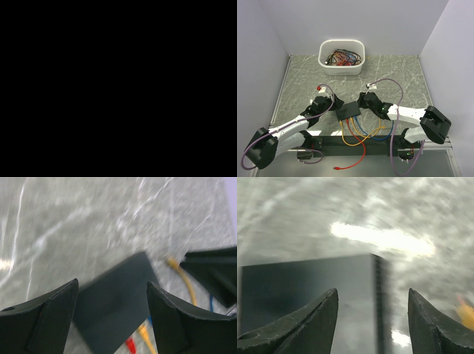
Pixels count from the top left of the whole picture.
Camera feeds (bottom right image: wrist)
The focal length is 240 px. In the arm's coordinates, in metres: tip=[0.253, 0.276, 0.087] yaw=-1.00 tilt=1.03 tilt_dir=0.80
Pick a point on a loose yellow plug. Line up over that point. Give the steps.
Loose yellow plug: pixel (471, 319)
Where the gripper would land: (404, 294)
Error right in the image ≈ 0.058 m
Error up in the image ≈ -0.019 m
Image right, in the arm's axes = (cos(yaw), sin(yaw)) = (cos(-1.00), sin(-1.00)) = (0.540, -0.841)
Image up, in the arm's axes = (-sin(yaw), cos(yaw)) = (0.841, 0.540)
Move = error right × image right + error up × image up = 0.058 × (0.540, -0.841) + (-0.019) × (0.841, 0.540) = (0.015, -0.059) m
Target = tip + move = (0.253, 0.276) + (0.015, -0.059) = (0.268, 0.217) m
Length of the move = √(0.015² + (-0.059)²) = 0.061 m
Lined up before the move (within 0.02 m)? 0.061 ≥ 0.02, so no
